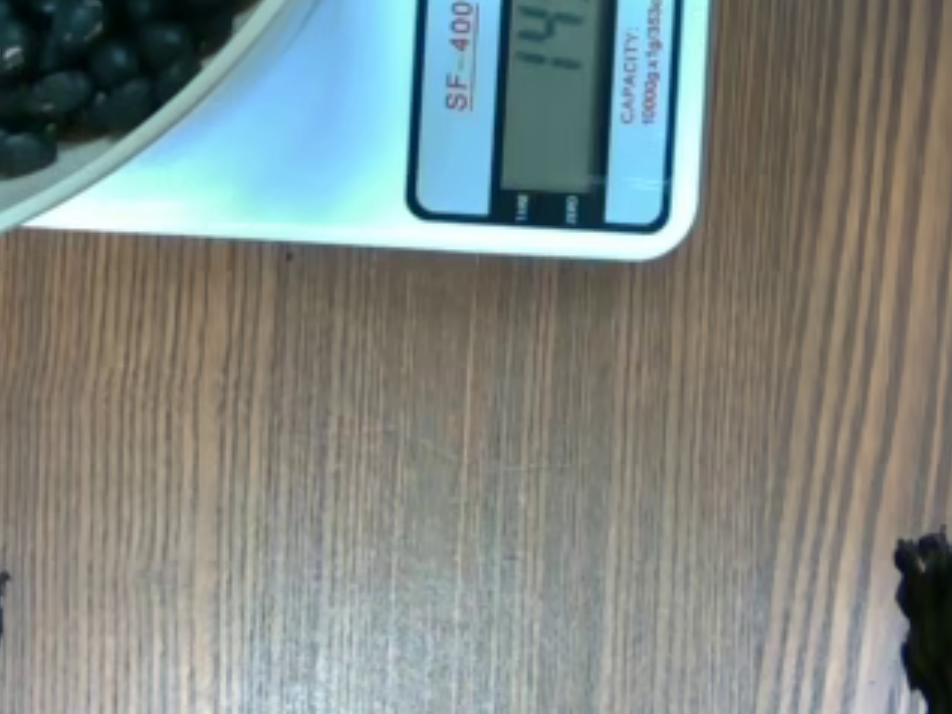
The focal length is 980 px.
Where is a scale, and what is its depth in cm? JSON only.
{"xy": [468, 119], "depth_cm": 19.9}
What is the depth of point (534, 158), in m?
0.202
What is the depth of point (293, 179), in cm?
19.6
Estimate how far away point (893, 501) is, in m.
0.225
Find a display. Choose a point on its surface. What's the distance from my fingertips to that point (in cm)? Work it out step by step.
Where the fingertips would meet: at (464, 584), depth: about 9.5 cm
Display: at (549, 146), depth: about 20.2 cm
Ahead = object depth - fingertip depth = 20.2 - 9.5 = 10.7 cm
Right of the fingertips: about 1.7 cm
Down from the fingertips: about -5.3 cm
Distance = sqrt(ahead^2 + right^2 + down^2) = sqrt(10.7^2 + 1.7^2 + (-5.3)^2) = 12.1 cm
